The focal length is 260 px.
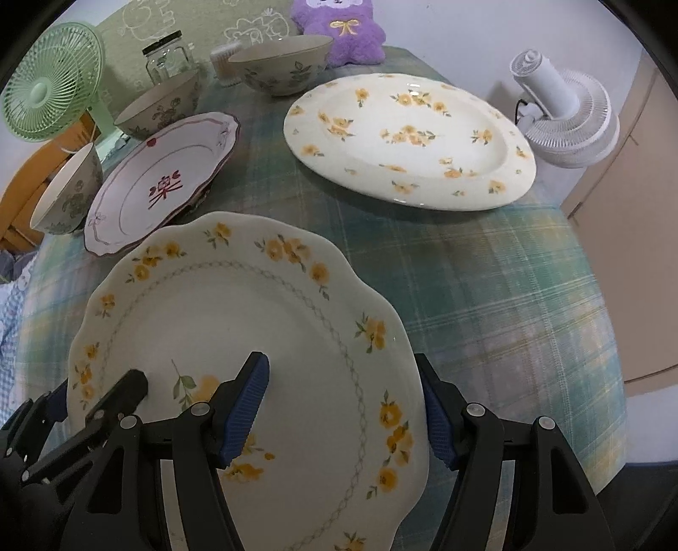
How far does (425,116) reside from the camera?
7.91 inches

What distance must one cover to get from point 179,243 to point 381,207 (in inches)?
5.08

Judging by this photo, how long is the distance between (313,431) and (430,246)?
12.3 cm

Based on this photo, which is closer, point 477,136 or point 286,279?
point 286,279

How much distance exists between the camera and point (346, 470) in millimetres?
96

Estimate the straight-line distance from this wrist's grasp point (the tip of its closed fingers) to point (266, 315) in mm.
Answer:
44

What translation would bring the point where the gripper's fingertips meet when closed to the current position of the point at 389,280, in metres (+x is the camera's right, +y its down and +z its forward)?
(0.028, -0.042, 0.016)

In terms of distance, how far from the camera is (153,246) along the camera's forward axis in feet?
0.417

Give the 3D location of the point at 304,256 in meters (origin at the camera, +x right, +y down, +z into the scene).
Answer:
(-0.015, -0.015, 0.118)

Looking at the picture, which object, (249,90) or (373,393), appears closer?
(373,393)

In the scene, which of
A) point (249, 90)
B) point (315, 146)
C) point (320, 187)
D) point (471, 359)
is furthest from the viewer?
point (249, 90)

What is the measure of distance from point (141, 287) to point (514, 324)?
0.749ft

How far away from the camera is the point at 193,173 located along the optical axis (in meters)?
0.191

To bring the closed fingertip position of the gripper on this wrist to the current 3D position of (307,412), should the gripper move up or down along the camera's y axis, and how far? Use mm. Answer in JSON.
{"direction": "down", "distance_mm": 20}

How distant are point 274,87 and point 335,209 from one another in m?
0.189

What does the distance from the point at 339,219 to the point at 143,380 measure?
0.160 metres

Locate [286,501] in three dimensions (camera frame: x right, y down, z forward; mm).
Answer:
(-25, 102, 94)

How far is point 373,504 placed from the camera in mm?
78

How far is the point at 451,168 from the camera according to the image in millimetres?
171

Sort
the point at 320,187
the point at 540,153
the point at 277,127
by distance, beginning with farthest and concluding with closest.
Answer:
the point at 540,153
the point at 277,127
the point at 320,187

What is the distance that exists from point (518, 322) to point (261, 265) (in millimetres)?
151

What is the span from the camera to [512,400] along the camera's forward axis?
0.112 m

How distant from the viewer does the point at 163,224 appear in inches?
5.34

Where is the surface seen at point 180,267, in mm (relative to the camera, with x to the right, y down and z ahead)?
(-93, -14, 135)

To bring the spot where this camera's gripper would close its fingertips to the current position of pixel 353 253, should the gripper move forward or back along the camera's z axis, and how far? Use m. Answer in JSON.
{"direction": "forward", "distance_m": 0.024}

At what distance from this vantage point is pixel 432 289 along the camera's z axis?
0.464 ft

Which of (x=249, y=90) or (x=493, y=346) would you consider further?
(x=249, y=90)
